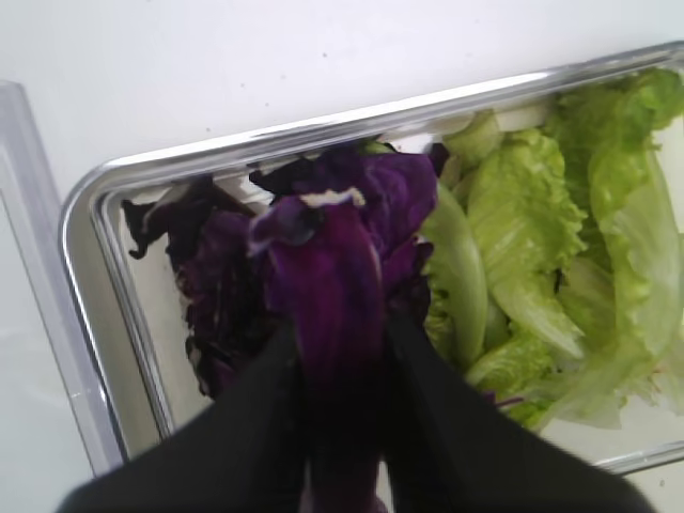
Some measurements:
Which is closer to where the photo was taken from, the cabbage at [337, 278] or the lettuce at [556, 224]?

That's the cabbage.

